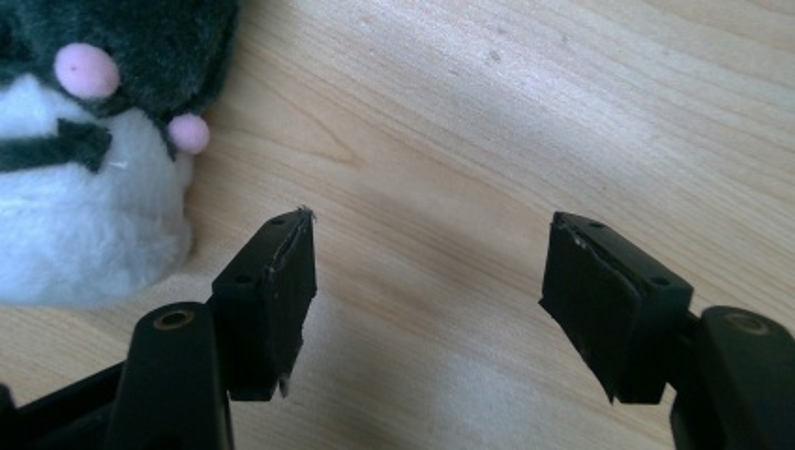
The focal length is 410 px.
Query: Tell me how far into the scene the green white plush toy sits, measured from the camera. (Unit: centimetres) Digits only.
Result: 8.3
